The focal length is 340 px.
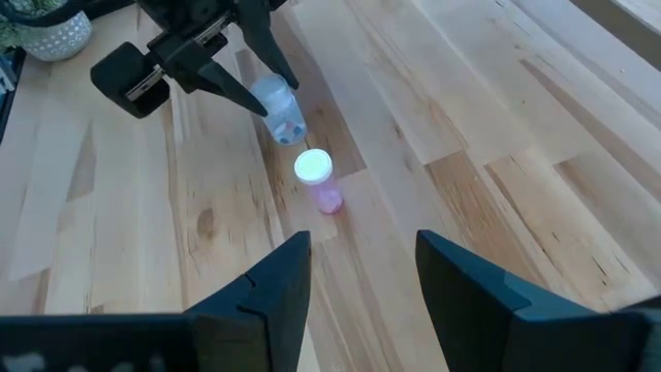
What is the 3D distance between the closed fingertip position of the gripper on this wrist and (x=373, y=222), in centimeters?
16.3

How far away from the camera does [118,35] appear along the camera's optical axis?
1.603ft

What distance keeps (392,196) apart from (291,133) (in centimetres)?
11.3

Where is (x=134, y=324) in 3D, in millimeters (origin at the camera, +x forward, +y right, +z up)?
(35, -21, -14)

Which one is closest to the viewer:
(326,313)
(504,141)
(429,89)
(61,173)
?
(326,313)

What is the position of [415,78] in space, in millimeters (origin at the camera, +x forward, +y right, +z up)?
(338, 81, 112)

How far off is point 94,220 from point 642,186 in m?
0.48

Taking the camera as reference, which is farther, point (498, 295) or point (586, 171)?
point (586, 171)

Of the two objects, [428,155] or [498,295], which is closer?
[498,295]

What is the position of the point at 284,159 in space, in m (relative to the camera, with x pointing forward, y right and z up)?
(0.319, -0.049, 0.027)

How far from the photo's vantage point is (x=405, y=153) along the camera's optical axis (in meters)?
0.30

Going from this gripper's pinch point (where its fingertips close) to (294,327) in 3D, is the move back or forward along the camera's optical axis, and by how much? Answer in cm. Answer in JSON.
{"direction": "back", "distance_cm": 2.8}

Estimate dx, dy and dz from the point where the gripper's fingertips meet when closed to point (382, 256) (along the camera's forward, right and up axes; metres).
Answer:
(0.147, 0.025, -0.034)

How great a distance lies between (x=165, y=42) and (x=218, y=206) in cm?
14.0

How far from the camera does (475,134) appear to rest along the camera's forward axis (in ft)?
0.96

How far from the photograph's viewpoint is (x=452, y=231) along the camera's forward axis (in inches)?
10.07

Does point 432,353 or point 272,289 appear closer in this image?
point 272,289

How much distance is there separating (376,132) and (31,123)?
1.463 feet

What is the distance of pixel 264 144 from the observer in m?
0.33

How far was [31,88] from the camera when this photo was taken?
1.519ft

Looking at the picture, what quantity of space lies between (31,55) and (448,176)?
635 mm

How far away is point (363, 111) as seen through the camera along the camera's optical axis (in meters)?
0.33

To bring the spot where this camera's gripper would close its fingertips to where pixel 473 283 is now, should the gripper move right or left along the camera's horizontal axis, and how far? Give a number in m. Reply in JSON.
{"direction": "right", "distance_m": 0.018}

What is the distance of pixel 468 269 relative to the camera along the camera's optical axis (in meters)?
0.08

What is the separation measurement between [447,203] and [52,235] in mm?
380

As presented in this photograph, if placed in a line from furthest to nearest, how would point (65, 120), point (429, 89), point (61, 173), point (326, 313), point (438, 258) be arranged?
point (65, 120), point (61, 173), point (429, 89), point (326, 313), point (438, 258)

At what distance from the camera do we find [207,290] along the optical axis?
27.0 centimetres
